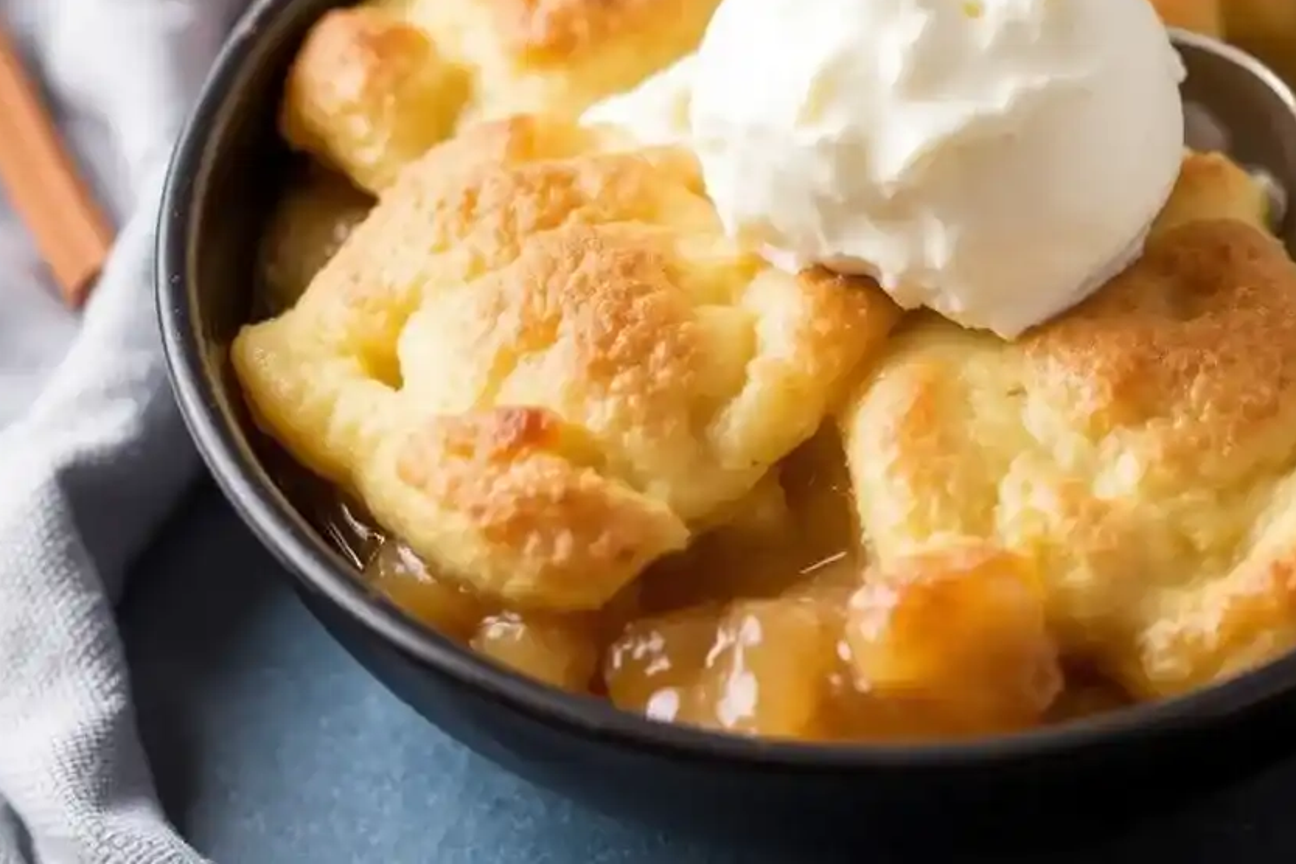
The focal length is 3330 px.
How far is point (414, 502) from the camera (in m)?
0.428
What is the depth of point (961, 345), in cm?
44.4
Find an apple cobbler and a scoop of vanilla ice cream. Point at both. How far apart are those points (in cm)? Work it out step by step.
Apple cobbler: at (818, 404), depth ≈ 43.8 cm
Scoop of vanilla ice cream: at (939, 104), depth ≈ 43.2 cm
Difference in the image plane ≈ 4.2 cm
Depth difference = 43.8 - 43.2 = 0.6 cm
Straight-line distance = √(difference in the image plane² + depth difference²) = √(4.2² + 0.6²) = 4.2 cm
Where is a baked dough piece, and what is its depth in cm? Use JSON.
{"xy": [552, 361], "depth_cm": 43.5}
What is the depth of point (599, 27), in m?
0.480
